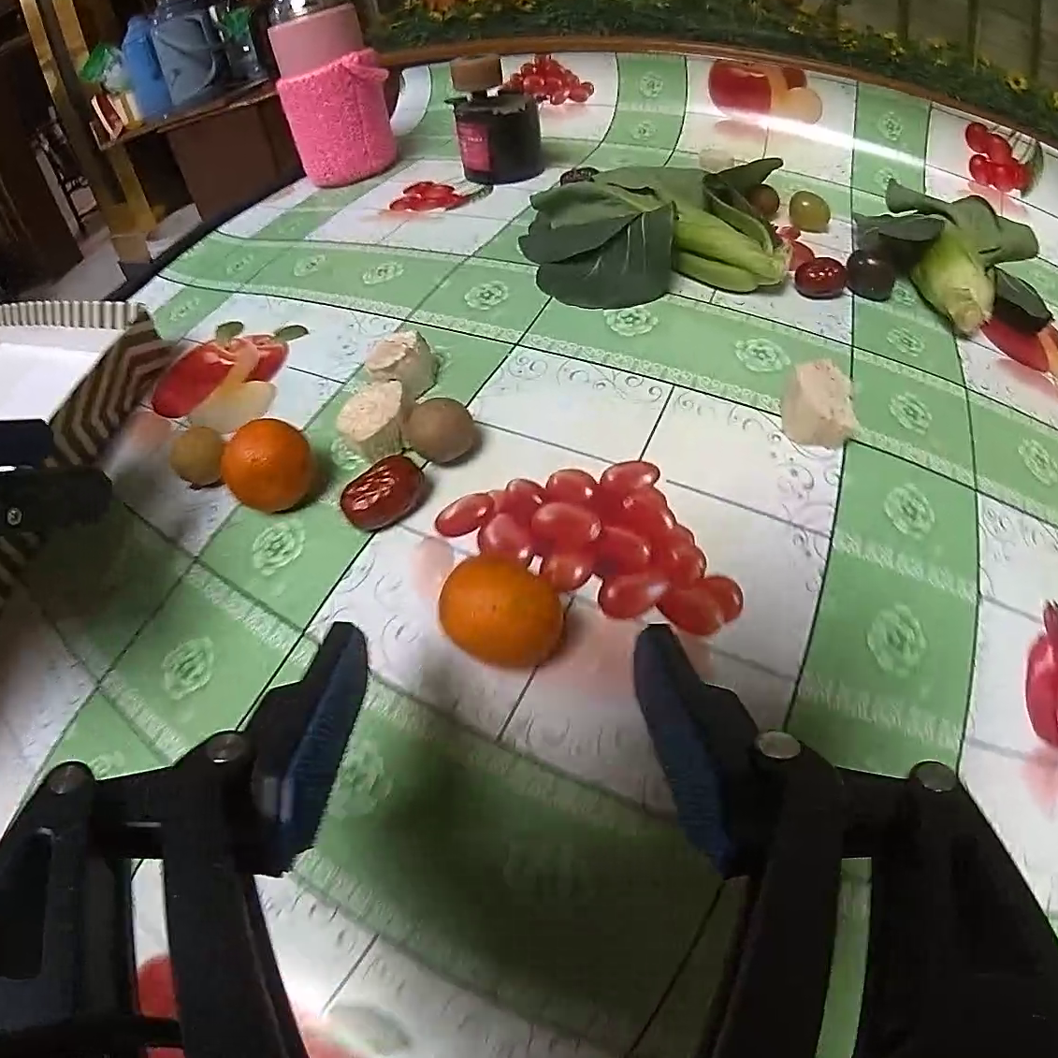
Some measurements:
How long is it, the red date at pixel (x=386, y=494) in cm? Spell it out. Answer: three centimetres
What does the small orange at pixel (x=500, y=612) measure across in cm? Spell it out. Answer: three centimetres
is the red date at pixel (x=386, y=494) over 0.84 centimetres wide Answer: yes
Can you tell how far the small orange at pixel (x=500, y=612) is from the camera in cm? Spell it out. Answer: thirteen centimetres
